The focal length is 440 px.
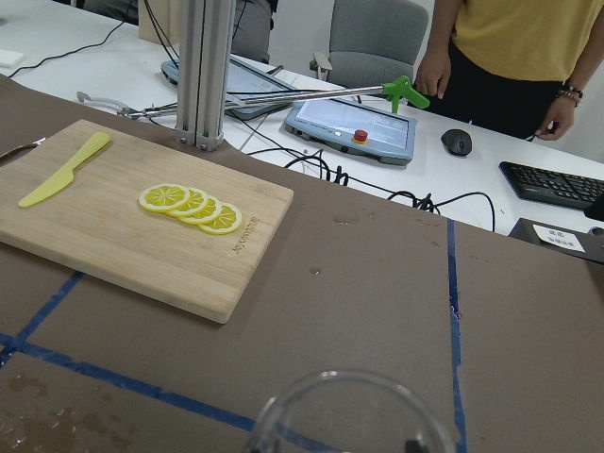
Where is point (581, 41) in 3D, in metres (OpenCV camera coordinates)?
(0.724, -0.476, 1.127)

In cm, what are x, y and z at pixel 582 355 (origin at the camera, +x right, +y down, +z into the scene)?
(32.4, 15.1, 50.3)

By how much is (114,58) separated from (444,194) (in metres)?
0.882

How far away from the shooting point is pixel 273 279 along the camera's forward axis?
0.492 meters

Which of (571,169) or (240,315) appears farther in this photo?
(571,169)

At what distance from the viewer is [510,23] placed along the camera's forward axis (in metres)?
1.114

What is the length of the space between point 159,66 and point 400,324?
95.8 cm

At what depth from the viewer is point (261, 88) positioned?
42.36 inches

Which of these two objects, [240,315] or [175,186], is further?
[175,186]

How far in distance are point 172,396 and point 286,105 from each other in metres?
0.850

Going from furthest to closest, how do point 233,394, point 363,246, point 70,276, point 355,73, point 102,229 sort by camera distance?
point 355,73, point 363,246, point 102,229, point 70,276, point 233,394

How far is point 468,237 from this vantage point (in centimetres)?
63.7

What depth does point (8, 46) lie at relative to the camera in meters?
1.039

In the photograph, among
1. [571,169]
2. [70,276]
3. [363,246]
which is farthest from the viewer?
[571,169]

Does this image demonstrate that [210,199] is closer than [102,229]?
No

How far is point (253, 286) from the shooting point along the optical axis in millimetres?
479

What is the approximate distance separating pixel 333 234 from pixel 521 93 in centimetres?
93.8

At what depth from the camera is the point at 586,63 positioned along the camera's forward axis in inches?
45.66

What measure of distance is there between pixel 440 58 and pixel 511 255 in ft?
2.399

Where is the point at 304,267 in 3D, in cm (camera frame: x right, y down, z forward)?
(0.1, 5.1, 51.8)

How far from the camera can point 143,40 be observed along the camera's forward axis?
4.082ft

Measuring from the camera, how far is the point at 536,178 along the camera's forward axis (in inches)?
40.63
